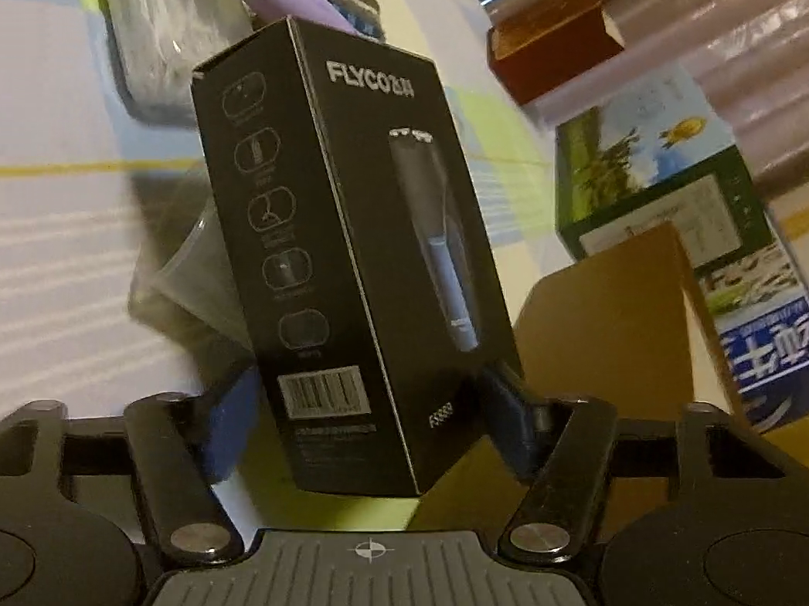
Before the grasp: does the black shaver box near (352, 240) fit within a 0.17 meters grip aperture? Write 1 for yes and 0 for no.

1

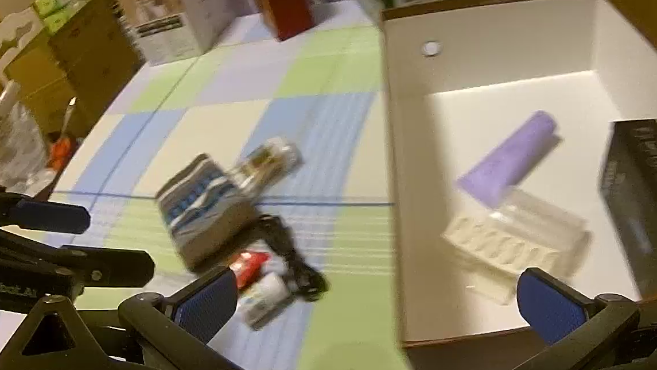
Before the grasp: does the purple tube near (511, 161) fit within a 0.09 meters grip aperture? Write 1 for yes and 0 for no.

1

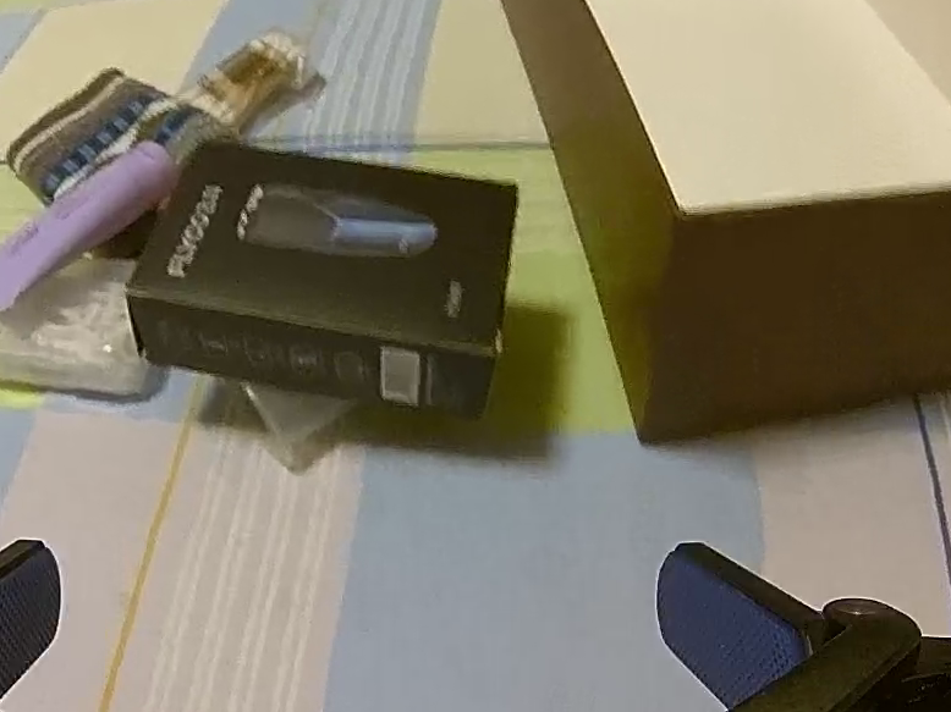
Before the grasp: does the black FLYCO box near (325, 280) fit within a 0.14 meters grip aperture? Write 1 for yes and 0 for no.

1

